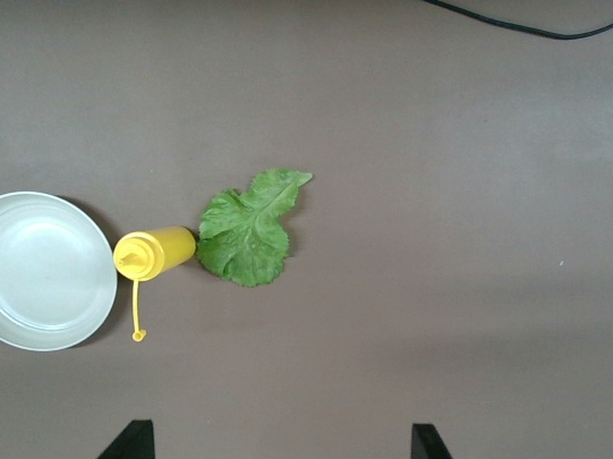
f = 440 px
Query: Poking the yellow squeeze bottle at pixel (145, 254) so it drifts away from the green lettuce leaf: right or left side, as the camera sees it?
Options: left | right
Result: right
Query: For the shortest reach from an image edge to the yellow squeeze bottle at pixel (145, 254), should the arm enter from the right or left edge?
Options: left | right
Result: left
